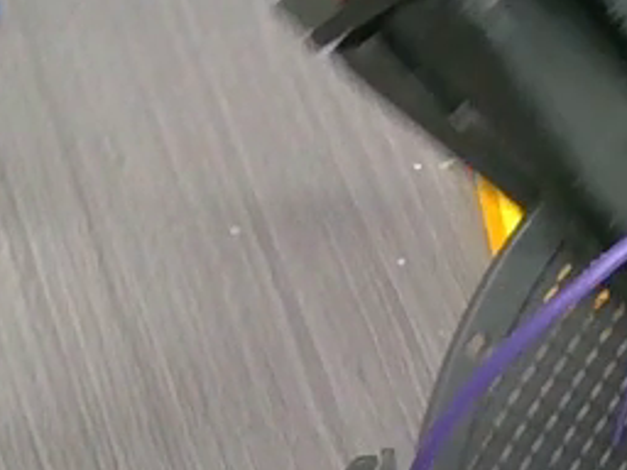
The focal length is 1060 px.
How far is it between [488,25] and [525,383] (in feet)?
0.191

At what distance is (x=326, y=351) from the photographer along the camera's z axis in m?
0.415

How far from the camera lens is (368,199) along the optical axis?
0.467 meters

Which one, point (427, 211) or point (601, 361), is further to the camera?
point (427, 211)

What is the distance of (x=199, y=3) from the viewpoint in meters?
0.494

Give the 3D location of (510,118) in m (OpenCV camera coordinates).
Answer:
(0.030, -0.017, 0.161)

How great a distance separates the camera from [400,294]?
0.444m

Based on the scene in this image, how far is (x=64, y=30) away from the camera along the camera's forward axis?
45.7 centimetres

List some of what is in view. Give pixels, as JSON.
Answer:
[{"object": "wire", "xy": [552, 307]}]

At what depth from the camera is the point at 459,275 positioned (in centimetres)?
46.2

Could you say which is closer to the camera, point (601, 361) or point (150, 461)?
point (601, 361)

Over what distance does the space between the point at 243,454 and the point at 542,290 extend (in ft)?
0.736

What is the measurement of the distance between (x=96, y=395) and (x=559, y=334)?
23.0cm

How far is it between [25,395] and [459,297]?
186mm

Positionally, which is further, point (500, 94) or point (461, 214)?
point (461, 214)

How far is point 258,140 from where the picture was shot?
0.463 metres

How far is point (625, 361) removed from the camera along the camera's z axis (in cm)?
17.8

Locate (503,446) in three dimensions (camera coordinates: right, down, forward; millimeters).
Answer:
(31, 34, 168)
